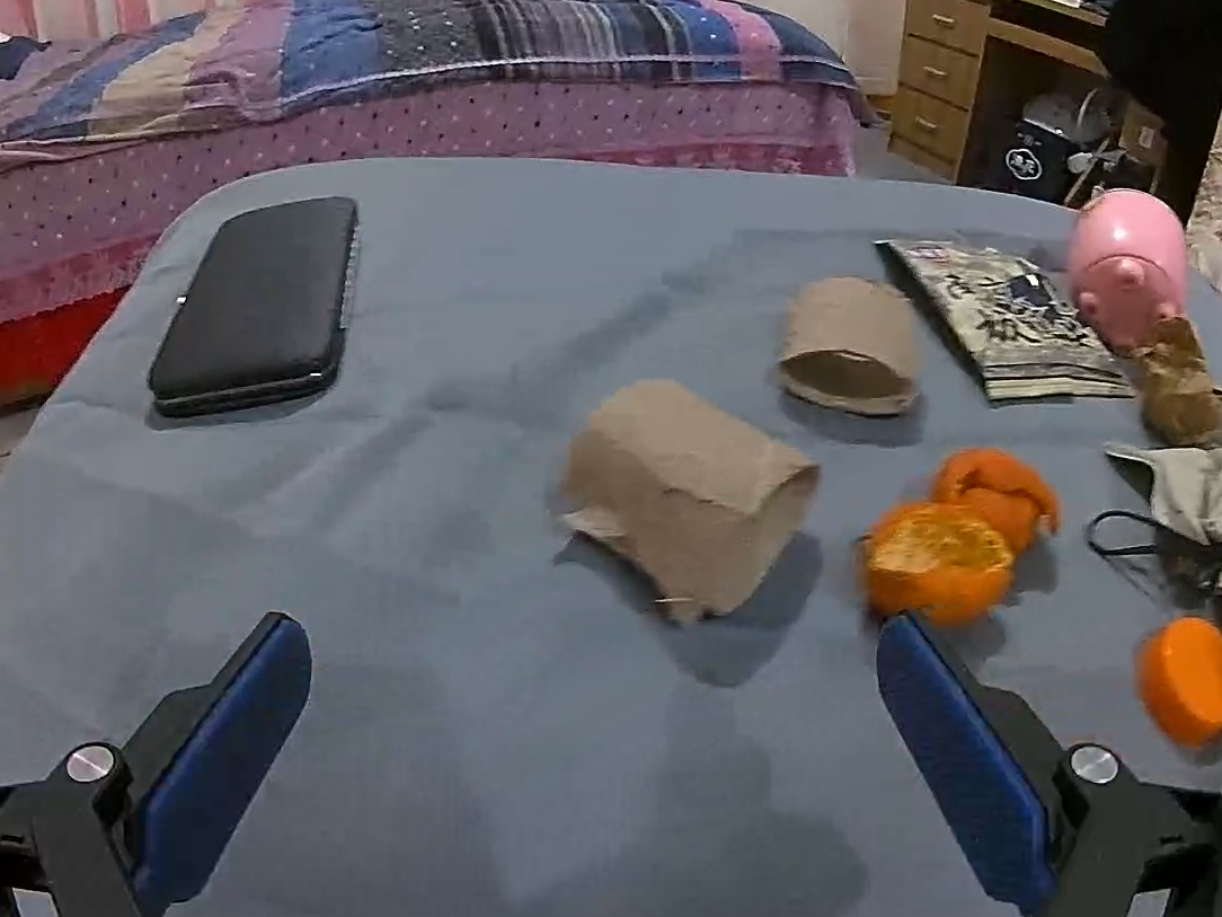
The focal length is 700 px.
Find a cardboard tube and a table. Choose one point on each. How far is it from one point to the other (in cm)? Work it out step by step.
Cardboard tube: at (687, 509), depth ≈ 16.9 cm
Table: at (478, 836), depth ≈ 12.9 cm
Difference across the image ≈ 8.2 cm
Depth difference = 16.9 − 12.9 = 4.0 cm
Distance = √(difference across the image² + depth difference²) = √(8.2² + 4.0²) = 9.1 cm
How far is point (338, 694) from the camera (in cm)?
15.4
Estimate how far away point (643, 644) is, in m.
0.169
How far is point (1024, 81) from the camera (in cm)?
182.3
